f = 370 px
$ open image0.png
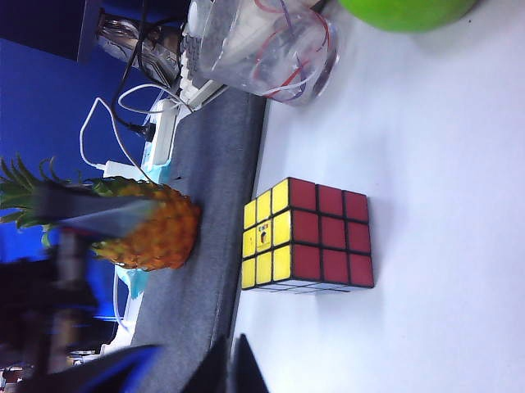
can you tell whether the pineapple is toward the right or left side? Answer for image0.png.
left

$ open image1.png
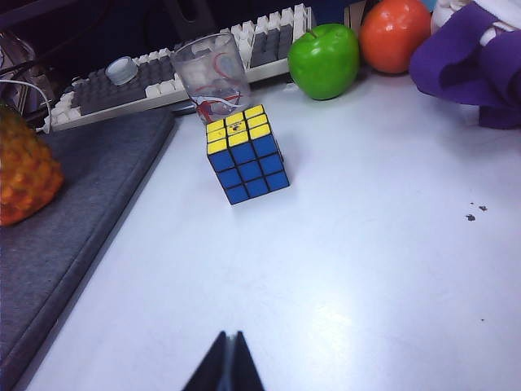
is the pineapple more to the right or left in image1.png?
left

